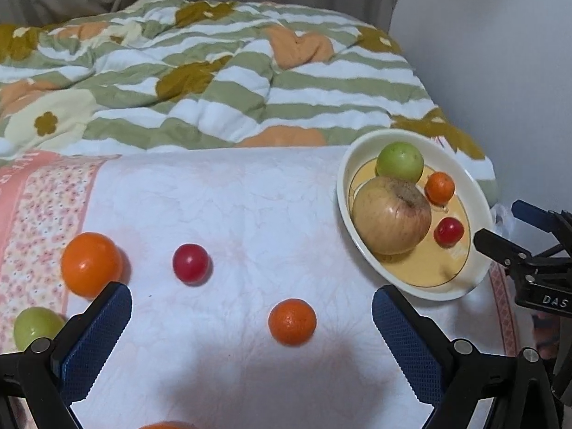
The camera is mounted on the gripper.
Prompt: Is the red tomato at <191, 261> narrow enough for the fingers, given they open to 2.3 cm?
a: Yes
b: No
Response: b: No

Prompt: In the image, to move the green fruit at <34, 328> to the red tomato at <191, 261>, is the direction down or up?
a: up
b: down
Response: a: up

Prompt: To bring the green fruit at <34, 328> to the plate at <431, 291>, should the robot move it toward the left or the right side of the image?
a: left
b: right
Response: b: right

Prompt: hey, quick one: which side does the red tomato at <191, 261> need to scoot toward to be centred horizontally in the picture?
a: right
b: left
Response: a: right

